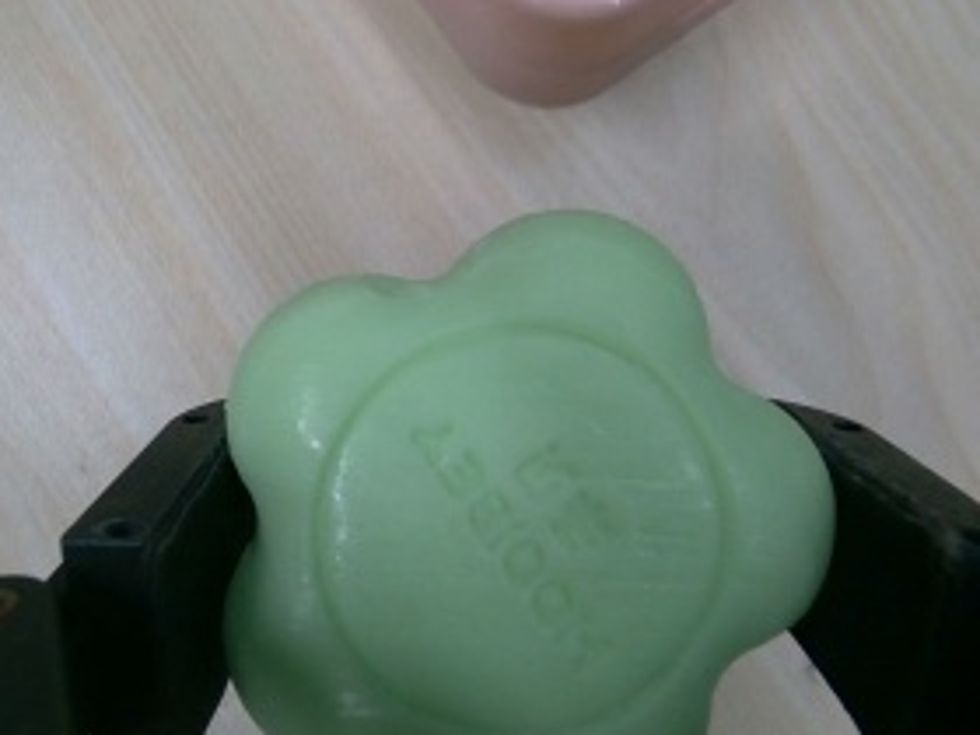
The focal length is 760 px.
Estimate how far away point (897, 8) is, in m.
0.166
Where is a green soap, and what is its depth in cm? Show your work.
Position in the image: (544, 505)
Edges: (255, 506), (832, 515)
Span in the image = sqrt((832 - 255)^2 + (515 - 506)^2) = 577 px
True span ≈ 5.7 cm
Depth = focal length * true span / span in the image = 760 * 5.7 / 577 = 7.5 cm
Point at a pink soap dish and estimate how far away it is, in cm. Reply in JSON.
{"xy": [554, 29], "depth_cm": 13.4}
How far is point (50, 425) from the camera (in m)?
0.157
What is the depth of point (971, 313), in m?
0.164
